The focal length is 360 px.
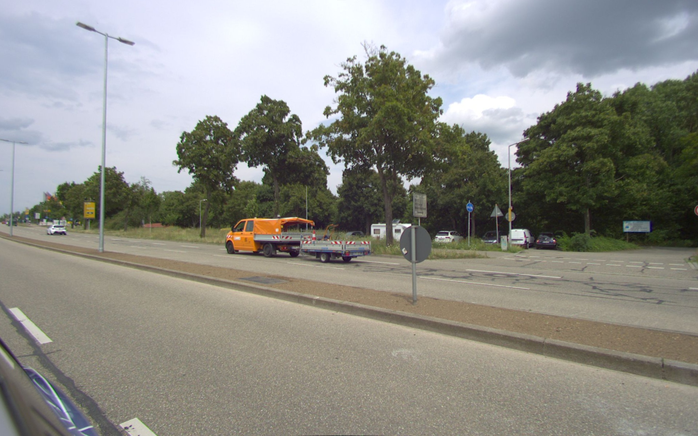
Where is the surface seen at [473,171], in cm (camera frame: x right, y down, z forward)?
(1288, -437, 3604)

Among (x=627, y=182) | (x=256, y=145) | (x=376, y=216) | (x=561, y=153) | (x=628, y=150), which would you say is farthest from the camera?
(x=376, y=216)

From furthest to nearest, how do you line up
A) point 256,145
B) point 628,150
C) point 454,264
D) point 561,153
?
1. point 628,150
2. point 561,153
3. point 256,145
4. point 454,264

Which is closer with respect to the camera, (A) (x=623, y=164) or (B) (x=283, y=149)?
(B) (x=283, y=149)

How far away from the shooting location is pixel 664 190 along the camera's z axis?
1303 inches

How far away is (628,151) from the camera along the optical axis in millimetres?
33314

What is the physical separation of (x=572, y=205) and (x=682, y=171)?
9.07 metres

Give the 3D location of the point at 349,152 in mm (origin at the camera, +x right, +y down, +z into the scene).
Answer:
(329, -3758, 21871)

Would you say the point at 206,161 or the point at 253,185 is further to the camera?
the point at 253,185

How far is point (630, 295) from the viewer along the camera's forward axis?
8292 mm

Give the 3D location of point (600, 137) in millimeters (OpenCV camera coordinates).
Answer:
(21029, -6354, 29711)

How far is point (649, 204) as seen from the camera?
111 ft

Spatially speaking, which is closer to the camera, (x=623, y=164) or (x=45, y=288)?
(x=45, y=288)

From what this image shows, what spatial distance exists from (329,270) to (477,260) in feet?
30.9

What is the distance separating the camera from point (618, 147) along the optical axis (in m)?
29.2

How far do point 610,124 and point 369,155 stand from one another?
20973 mm

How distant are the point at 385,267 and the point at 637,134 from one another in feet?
94.2

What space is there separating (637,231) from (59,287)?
4230 centimetres

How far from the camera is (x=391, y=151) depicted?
22434mm

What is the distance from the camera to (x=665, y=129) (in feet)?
116

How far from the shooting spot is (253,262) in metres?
15.2

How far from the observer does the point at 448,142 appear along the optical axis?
20461 mm

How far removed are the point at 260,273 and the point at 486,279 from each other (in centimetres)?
681
